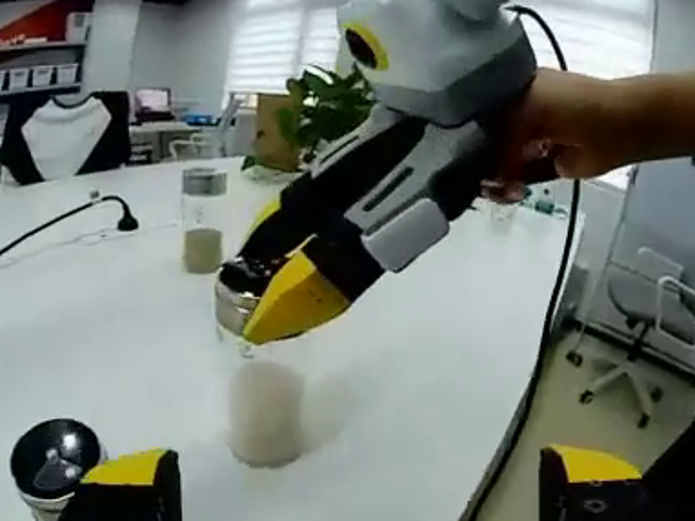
Comparing the spot at (168, 356) and the spot at (279, 438), the smaller distance from the camera belongs to the spot at (279, 438).
The spot at (517, 374) lies at a distance from the spot at (59, 377) of about 0.42 m.
The spot at (513, 520) lies at roughly 0.88 m from the camera.
